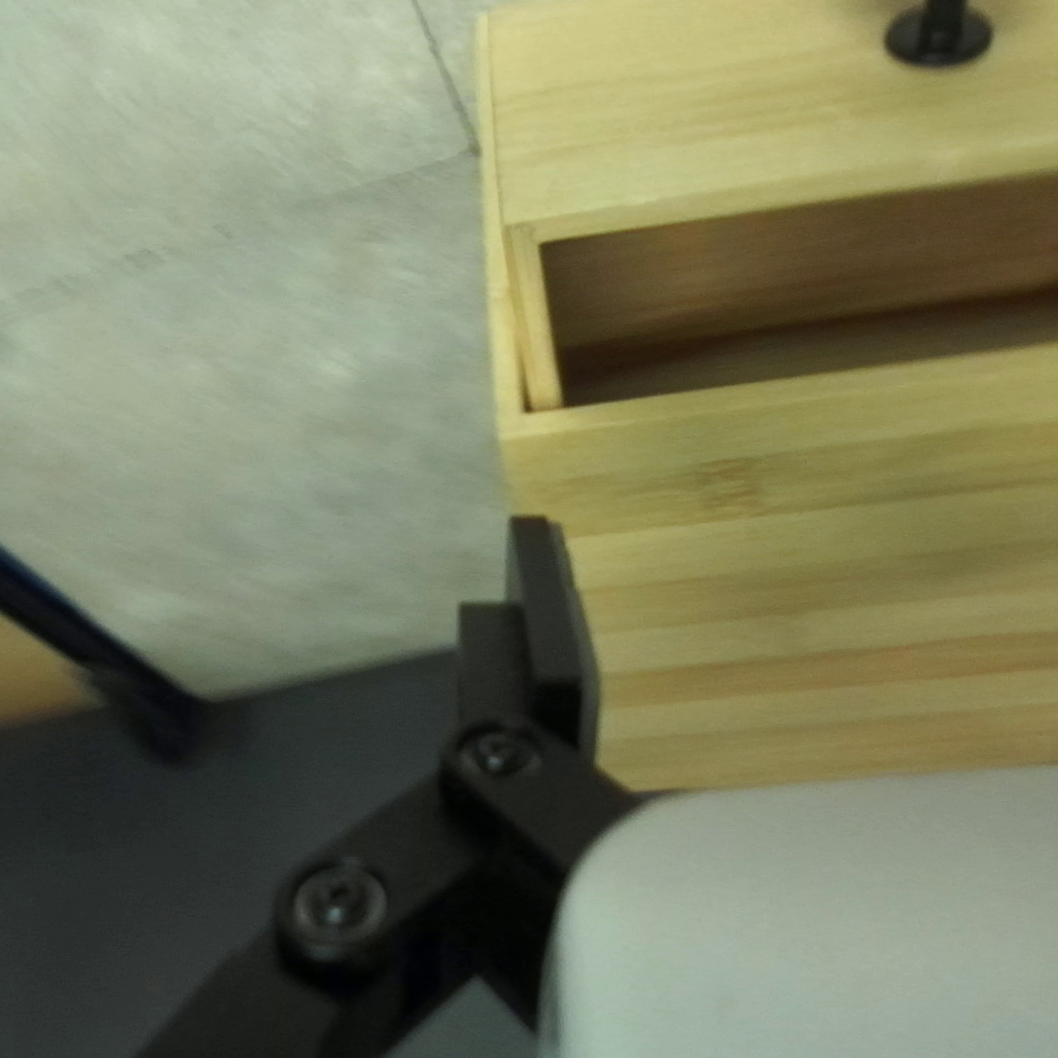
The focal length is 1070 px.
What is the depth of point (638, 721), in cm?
31.5
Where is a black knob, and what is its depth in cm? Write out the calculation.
Position in the image: (940, 32)
Edges: (891, 22), (990, 22)
Span in pixels = 990 - 891 = 99 px
True span ≈ 1.6 cm
Depth = focal length · true span / span in pixels = 1070 · 1.6 / 99 = 17.3 cm
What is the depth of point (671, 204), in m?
0.177
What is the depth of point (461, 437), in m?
0.466
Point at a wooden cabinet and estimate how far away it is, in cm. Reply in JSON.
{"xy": [745, 508], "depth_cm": 23.2}
